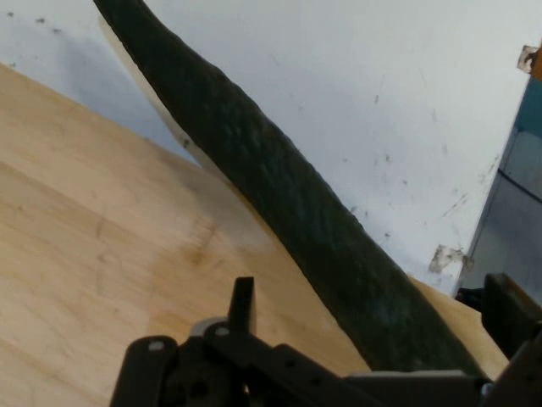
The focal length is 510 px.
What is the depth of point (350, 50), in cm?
29.9
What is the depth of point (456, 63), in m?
0.298
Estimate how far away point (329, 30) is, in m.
0.302
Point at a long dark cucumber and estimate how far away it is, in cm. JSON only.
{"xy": [395, 330], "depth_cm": 21.3}
